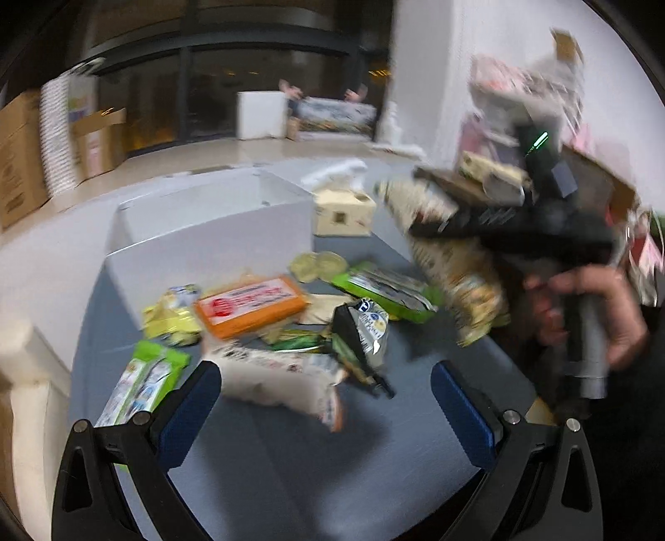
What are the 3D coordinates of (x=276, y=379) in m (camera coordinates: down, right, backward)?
(0.075, -0.043, -0.199)

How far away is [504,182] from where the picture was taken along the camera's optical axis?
0.474 m

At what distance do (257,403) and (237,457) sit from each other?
0.061 metres

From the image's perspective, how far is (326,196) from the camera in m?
0.452

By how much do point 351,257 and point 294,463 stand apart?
1.114 feet

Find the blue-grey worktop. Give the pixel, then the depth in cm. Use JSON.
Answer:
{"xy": [290, 457], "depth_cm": 19.0}

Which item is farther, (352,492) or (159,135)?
(159,135)

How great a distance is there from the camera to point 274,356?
218mm

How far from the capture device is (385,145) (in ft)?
2.463

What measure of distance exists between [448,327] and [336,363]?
0.642 ft

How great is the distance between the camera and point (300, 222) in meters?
0.347

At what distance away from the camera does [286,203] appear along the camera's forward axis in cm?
31.5

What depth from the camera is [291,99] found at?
696mm

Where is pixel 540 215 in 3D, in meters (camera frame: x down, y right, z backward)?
(-0.044, 0.128, -0.111)

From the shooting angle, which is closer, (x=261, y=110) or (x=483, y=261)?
(x=483, y=261)

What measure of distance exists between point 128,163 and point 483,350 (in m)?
1.050

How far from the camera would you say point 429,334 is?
1.057 ft

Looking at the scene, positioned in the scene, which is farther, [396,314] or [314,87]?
[314,87]
